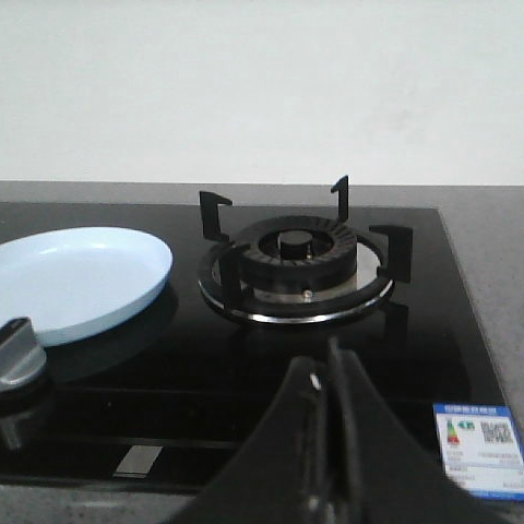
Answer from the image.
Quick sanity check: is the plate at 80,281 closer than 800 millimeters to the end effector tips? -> yes
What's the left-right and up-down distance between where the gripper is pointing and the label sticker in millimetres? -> right 88 millimeters; down 138 millimeters
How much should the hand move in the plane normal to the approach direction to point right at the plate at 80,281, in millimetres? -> left 212 millimeters; down 122 millimeters
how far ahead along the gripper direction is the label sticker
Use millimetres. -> 138 millimeters
